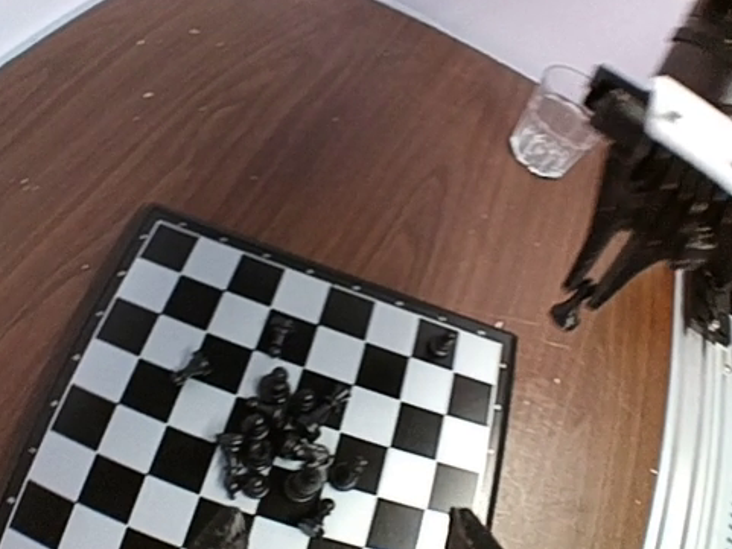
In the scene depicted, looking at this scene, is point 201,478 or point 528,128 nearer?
point 201,478

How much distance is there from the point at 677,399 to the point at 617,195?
11.89 inches

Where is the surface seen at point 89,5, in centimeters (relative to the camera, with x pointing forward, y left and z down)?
(46.3, 30.8, -30.3)

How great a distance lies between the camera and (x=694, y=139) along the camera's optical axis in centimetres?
14.2

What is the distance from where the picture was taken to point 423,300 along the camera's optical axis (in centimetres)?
36.2

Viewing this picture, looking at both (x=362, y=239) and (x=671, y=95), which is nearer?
(x=671, y=95)

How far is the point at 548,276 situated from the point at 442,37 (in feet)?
1.121

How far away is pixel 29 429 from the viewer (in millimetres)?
240

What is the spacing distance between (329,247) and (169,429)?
17.8 centimetres

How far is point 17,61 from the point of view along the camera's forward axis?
0.394m

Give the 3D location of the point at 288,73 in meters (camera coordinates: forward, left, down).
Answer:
(0.473, 0.075, -0.197)

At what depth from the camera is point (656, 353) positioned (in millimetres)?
421

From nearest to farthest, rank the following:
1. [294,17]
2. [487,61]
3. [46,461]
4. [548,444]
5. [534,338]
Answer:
[46,461] → [548,444] → [534,338] → [294,17] → [487,61]

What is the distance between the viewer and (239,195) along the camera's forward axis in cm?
38.3

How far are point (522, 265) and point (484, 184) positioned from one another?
88 millimetres

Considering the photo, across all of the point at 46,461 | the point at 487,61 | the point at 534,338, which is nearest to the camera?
the point at 46,461

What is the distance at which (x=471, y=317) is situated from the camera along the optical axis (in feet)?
1.257

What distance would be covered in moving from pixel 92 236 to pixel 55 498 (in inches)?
7.25

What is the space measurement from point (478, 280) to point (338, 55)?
0.284m

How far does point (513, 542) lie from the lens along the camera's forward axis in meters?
0.301

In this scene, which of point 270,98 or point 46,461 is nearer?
point 46,461

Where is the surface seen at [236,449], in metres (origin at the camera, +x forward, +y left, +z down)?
(0.262, 0.069, 0.095)

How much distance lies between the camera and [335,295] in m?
0.342
